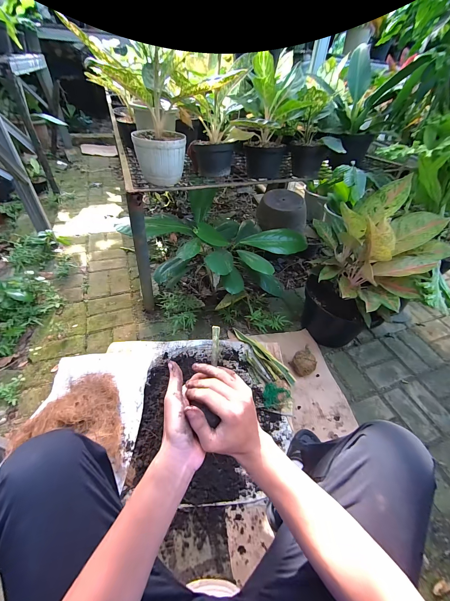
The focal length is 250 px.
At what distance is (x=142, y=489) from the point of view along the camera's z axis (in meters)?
0.283

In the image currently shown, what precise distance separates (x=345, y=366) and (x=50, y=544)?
1.030 meters

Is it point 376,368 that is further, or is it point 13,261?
point 13,261

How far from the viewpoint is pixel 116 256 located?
1432mm

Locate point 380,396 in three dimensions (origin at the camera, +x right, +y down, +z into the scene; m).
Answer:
(0.599, 0.369, 0.948)

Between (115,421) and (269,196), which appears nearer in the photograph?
(115,421)

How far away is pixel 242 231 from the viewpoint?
1129mm

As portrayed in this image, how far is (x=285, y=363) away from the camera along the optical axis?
39.86 inches

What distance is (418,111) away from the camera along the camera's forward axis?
887 millimetres

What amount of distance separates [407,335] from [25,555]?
56.75 inches

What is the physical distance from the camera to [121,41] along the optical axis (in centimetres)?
181.7

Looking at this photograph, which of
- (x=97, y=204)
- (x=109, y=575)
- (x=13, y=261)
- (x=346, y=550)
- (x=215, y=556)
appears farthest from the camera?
(x=97, y=204)

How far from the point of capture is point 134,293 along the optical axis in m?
1.239

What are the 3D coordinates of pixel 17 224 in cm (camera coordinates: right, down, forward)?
(-134.3, -48.9, 159.0)

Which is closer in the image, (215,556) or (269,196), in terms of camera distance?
(215,556)

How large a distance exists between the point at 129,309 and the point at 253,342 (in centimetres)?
60.7

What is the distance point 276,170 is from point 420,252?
0.572 metres

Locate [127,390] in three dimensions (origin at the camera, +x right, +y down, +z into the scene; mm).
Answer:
(-338, 312, 848)

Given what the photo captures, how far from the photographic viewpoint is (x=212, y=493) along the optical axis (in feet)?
2.280

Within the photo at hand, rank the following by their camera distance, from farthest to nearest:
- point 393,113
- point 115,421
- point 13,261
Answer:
point 13,261
point 393,113
point 115,421

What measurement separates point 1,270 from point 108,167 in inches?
61.72

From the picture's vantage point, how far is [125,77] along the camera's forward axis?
1.804 ft

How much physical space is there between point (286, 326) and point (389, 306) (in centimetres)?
43.0
